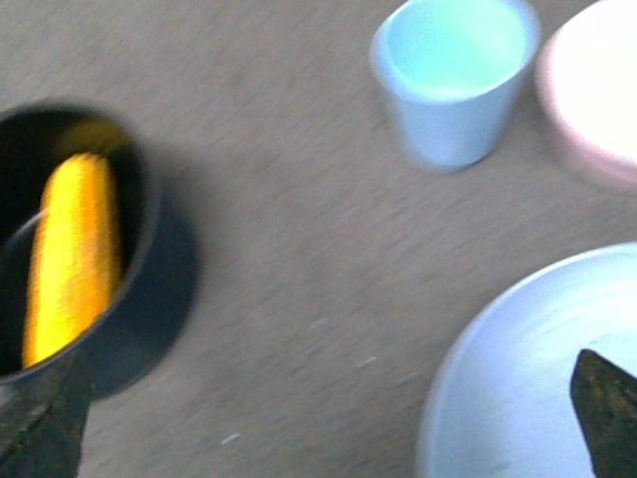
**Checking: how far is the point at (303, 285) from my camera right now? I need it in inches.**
14.1 inches

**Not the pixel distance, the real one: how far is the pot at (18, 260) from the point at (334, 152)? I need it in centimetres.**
22.9 centimetres

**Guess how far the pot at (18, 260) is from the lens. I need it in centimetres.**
39.1 centimetres

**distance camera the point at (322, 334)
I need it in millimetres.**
343 millimetres

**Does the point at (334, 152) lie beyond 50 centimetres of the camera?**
No

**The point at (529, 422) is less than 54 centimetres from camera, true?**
Yes

